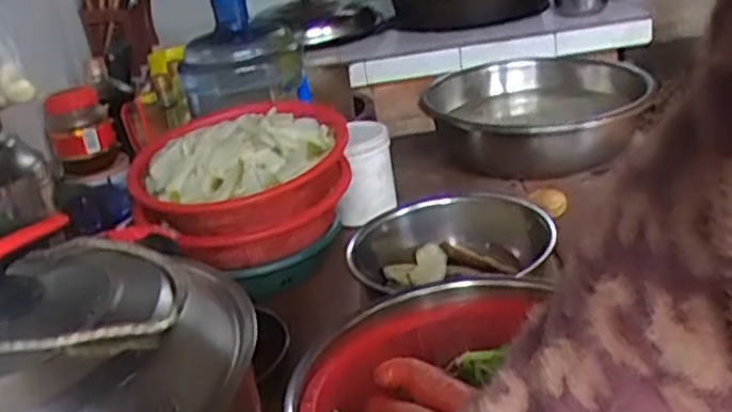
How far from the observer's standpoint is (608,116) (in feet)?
3.528

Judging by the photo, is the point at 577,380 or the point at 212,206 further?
the point at 212,206

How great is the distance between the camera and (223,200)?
86.4 cm

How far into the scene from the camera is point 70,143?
102.1 cm

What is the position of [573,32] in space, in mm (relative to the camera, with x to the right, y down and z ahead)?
(543, -454, 1979)

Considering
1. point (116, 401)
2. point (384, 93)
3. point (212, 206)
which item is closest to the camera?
point (116, 401)

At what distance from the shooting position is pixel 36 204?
69.2cm

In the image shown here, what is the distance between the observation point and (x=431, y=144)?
4.503 ft

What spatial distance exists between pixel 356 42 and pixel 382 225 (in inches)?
55.36

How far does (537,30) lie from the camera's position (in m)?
2.110

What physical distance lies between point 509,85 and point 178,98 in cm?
56.2

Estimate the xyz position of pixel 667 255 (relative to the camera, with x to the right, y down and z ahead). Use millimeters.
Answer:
(87, 14, 218)

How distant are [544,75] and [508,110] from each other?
0.301 ft

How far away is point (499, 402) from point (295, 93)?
2.918ft

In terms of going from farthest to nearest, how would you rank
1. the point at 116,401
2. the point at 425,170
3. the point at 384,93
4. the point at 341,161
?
the point at 384,93
the point at 425,170
the point at 341,161
the point at 116,401

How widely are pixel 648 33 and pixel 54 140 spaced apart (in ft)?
5.222

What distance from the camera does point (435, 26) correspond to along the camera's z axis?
220.1 cm

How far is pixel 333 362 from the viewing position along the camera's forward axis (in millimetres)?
680

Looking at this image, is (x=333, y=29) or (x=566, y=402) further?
(x=333, y=29)

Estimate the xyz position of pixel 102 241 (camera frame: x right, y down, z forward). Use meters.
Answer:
(-0.204, 0.028, 0.585)

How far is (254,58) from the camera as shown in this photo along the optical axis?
3.648 ft

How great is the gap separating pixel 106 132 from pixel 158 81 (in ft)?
0.368
